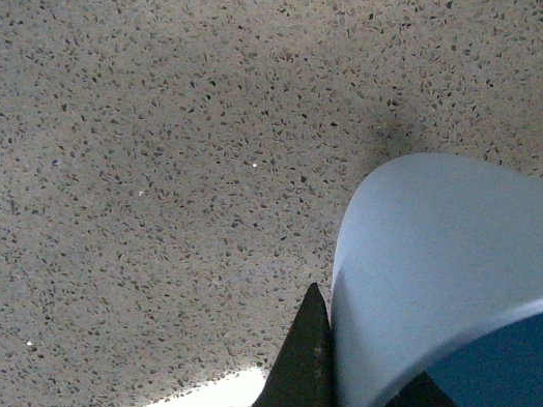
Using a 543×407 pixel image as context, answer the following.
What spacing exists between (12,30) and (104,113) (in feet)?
0.163

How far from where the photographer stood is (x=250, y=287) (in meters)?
0.189

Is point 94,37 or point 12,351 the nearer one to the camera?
point 94,37

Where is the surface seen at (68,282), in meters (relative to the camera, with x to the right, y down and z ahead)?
(-0.096, 0.037, 0.197)

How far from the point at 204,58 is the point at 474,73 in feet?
0.360

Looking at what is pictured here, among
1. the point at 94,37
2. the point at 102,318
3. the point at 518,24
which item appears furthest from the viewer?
the point at 102,318

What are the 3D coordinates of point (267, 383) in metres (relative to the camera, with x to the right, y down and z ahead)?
(-0.001, 0.030, 0.067)

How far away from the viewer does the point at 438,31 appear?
0.162 meters

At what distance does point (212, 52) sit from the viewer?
0.573 ft

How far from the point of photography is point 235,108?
0.581 feet

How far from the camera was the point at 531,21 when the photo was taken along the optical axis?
0.514ft

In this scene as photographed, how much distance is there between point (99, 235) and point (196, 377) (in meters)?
0.080

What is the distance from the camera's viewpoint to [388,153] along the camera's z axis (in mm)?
173

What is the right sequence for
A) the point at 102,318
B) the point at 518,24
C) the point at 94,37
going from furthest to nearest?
the point at 102,318 > the point at 94,37 > the point at 518,24

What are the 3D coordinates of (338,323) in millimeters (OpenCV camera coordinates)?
(13, 24, 82)

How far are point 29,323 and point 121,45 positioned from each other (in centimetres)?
13.9

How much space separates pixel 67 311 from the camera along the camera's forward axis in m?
0.199

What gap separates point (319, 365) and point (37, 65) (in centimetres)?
17.9

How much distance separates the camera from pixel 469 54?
0.161m

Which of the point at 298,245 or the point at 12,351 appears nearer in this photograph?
the point at 298,245

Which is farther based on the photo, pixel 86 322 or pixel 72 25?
pixel 86 322

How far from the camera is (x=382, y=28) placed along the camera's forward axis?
16.5 centimetres

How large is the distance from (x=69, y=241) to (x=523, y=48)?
21.1 centimetres
